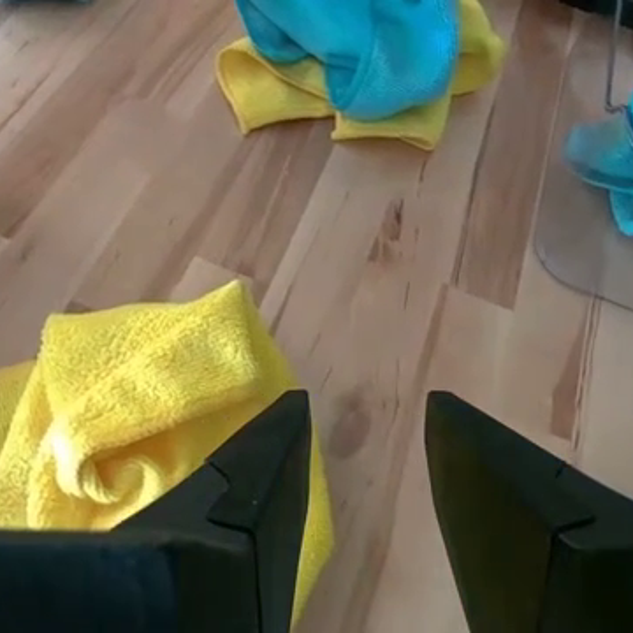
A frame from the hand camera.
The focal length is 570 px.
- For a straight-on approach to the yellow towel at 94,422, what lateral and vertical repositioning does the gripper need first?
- The lateral and vertical move bringing the gripper in line with the yellow towel at 94,422 is 9.3 centimeters to the left and 5.0 centimeters down.
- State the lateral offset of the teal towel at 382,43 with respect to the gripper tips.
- The side offset from the fingertips to the teal towel at 382,43 works out to 2.4 centimeters to the right.
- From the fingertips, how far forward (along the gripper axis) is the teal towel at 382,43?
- The forward offset of the teal towel at 382,43 from the gripper's fingertips along the tool axis is 26.3 centimeters.
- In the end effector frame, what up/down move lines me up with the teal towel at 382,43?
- Aligning the fingers with the teal towel at 382,43, as seen in the wrist camera, takes a vertical move of 9.5 centimeters up.
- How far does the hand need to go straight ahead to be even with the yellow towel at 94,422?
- For the fingertips to be even with the yellow towel at 94,422, the arm must advance 8.4 centimeters.
